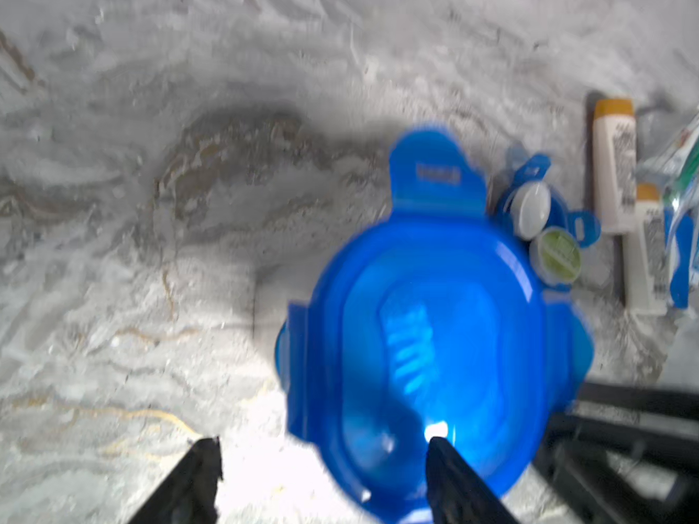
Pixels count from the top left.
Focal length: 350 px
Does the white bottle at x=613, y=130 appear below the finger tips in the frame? No.
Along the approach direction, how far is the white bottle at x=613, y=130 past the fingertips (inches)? 11.2 in.
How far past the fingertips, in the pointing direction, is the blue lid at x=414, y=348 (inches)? 1.2 in.
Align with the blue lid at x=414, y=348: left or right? Right.
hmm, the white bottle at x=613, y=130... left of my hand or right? Right.
